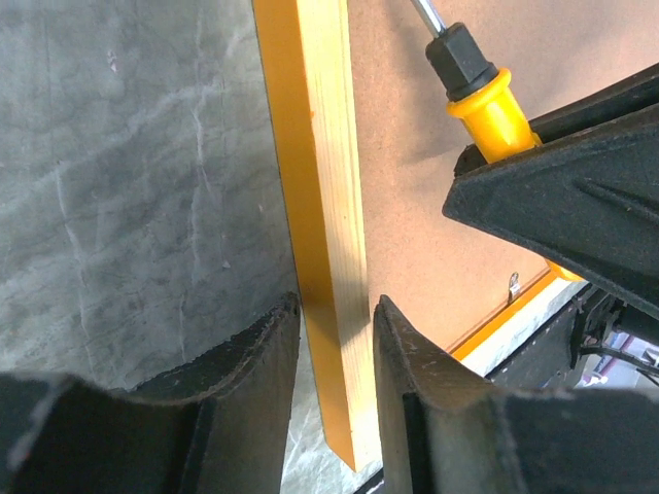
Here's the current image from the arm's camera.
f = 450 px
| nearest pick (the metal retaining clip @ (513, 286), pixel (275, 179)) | pixel (275, 179) |
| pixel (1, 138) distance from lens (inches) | 3.5 |
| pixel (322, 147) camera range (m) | 0.117 |
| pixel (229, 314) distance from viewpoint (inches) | 5.4 |
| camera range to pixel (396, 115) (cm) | 14.7 |
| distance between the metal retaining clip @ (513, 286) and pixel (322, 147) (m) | 0.180 |
